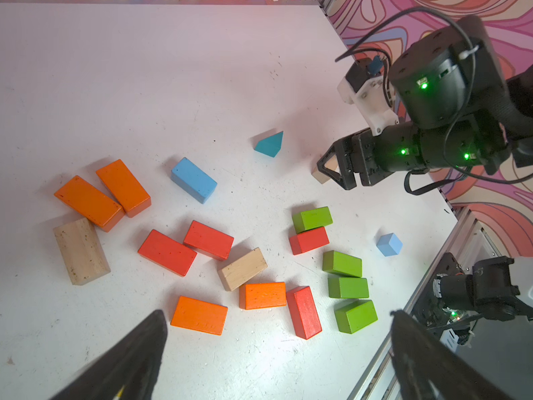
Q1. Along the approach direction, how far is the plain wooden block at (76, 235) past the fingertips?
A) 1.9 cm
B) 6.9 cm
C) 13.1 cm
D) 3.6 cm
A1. C

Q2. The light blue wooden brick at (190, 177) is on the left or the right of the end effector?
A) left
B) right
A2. A

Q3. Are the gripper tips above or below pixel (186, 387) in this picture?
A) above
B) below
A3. A

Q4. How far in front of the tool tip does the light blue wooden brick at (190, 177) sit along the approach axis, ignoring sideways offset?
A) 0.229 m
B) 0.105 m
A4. A

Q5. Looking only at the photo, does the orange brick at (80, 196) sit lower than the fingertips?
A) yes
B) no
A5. B

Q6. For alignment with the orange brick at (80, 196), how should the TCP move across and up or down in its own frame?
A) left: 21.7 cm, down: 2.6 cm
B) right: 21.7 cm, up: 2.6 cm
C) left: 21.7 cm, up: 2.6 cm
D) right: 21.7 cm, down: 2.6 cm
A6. A

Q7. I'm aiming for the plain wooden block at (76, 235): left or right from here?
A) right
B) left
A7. B

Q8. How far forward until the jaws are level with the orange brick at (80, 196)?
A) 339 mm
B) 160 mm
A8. B

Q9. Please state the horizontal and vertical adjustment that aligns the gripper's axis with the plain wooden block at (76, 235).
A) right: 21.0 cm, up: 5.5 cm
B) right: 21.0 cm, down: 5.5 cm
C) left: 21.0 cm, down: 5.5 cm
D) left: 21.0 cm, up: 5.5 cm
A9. C

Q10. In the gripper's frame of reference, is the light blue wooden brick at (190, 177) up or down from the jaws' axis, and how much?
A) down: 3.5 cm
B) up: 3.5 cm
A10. A

